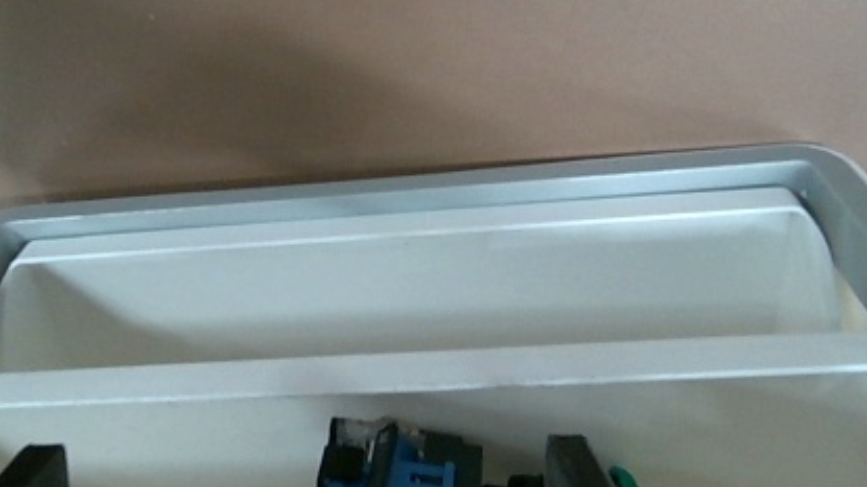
Prompt: I need to know whether the drawer located at <420, 362> is less than 11 centimetres from the hand's fingertips.
A) No
B) Yes
Response: B

